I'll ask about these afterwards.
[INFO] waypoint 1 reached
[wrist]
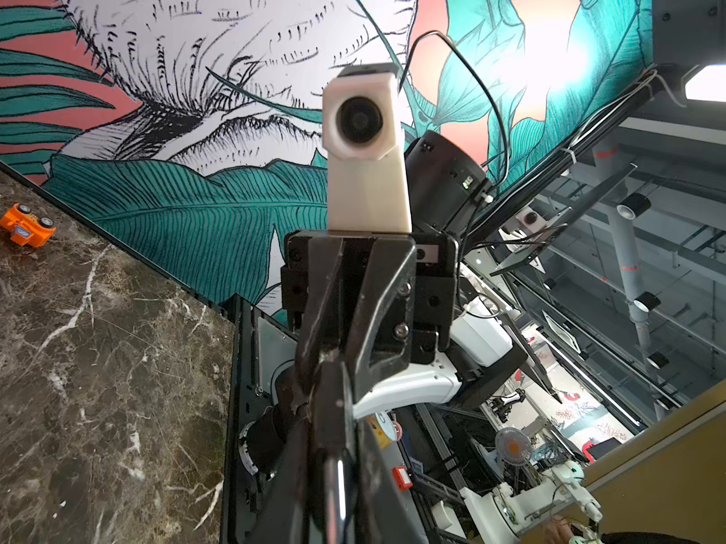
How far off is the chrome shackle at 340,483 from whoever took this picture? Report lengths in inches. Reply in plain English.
I'd say 2.7 in.
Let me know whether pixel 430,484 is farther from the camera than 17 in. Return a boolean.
true
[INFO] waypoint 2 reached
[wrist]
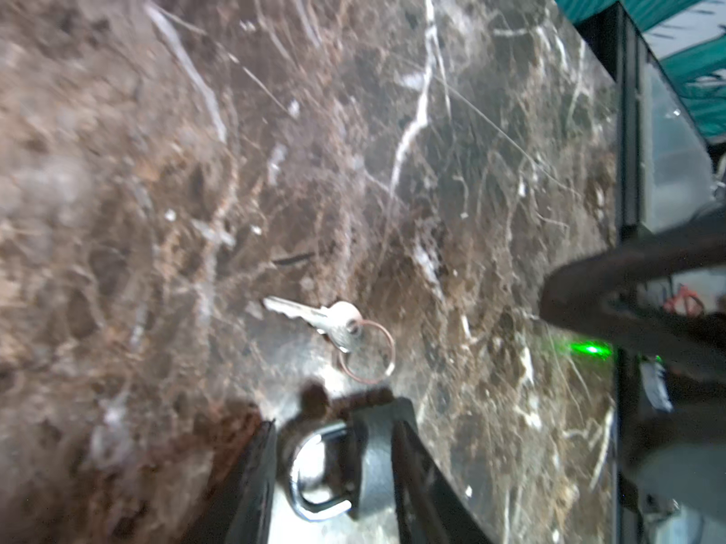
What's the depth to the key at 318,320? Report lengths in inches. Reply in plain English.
The key at 318,320 sits about 4.3 in away.
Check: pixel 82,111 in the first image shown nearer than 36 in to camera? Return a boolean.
true
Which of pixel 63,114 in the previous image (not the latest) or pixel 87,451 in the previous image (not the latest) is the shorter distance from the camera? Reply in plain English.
That's pixel 87,451 in the previous image (not the latest).
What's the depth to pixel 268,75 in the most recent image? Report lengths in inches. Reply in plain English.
About 4.1 in.
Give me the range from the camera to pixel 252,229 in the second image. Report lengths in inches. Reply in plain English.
That's 3.9 in.
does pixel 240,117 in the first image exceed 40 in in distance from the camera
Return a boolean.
false
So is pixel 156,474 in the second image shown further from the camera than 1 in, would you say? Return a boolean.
true
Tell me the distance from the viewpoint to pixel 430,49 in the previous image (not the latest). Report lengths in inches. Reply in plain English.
That's 20.1 in.
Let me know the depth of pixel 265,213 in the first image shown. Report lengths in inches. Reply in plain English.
Roughly 22.1 in from the viewpoint.
